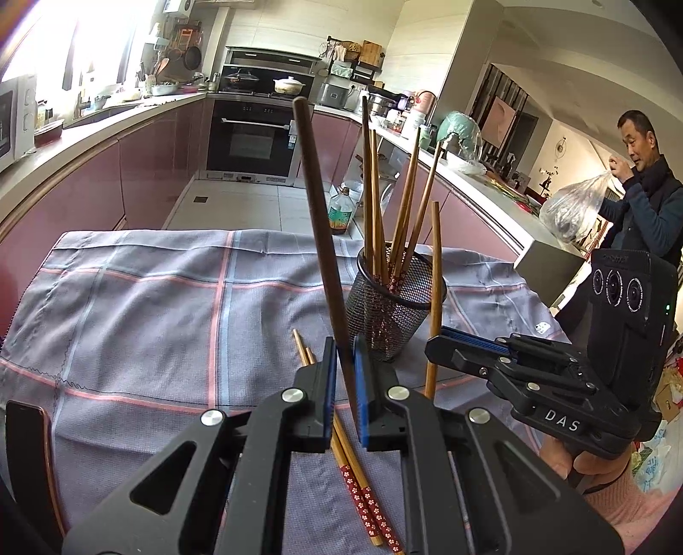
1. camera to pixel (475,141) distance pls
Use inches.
52.4
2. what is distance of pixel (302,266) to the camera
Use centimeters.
33.9
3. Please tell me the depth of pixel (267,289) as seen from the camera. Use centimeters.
29.0
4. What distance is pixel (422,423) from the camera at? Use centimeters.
6.5
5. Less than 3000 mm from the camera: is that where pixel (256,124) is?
Yep
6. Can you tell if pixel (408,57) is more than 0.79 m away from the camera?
Yep
